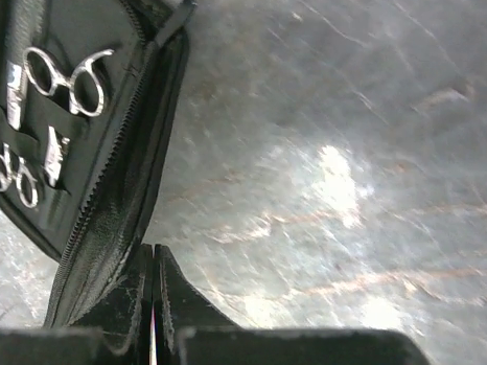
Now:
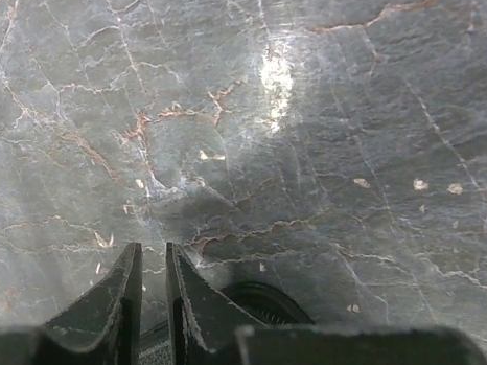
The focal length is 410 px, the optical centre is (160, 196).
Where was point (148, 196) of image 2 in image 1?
out of view
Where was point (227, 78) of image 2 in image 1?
out of view
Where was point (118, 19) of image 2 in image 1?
out of view
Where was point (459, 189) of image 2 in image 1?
out of view
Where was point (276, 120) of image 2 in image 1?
out of view
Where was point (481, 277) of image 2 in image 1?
out of view
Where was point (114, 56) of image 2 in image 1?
out of view
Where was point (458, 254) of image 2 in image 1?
out of view
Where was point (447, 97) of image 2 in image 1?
out of view
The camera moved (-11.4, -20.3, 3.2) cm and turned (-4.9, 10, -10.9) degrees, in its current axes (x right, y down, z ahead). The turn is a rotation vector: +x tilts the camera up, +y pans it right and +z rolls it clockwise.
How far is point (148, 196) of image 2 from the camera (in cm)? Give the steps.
Same point in image 1: out of view, so can't triangulate
Estimated depth ~ 15.5 cm
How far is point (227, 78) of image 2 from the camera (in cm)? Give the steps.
Same point in image 1: out of view, so can't triangulate
Estimated depth ~ 11.7 cm
